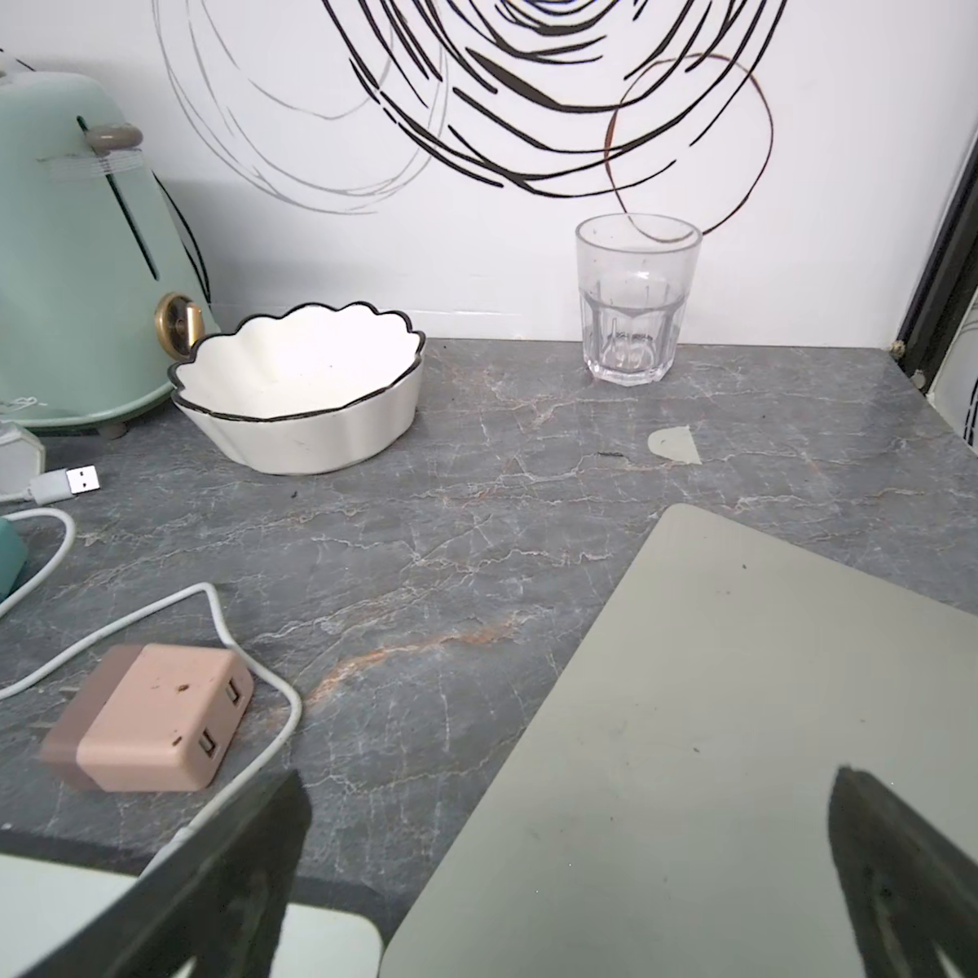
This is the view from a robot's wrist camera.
the grey laptop located at <820, 678> fingertip range ... 14.9 cm
the pink charger located at <147, 729> z distance from camera ... 17.9 cm
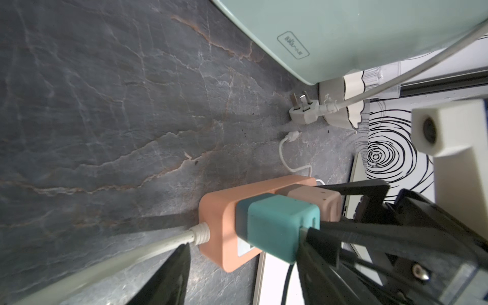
the peach power strip located at <216, 229> fingertip range ... 2.9 cm
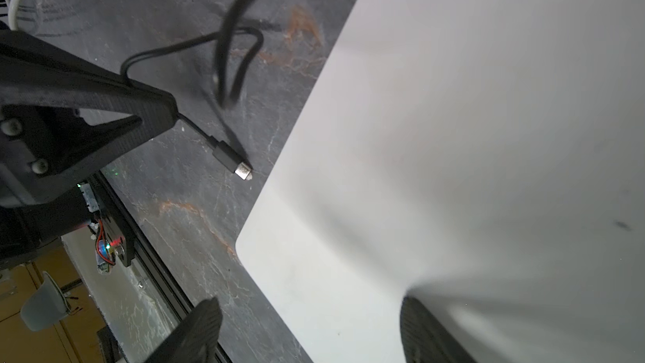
the white laptop located at <511, 91> fingertip range ... 8.8 cm
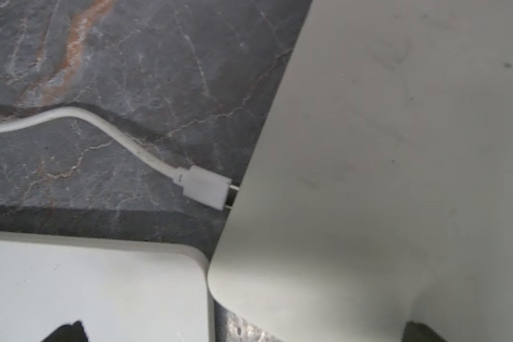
the grey slab located at <496, 114> fingertip range ... 9.1 cm
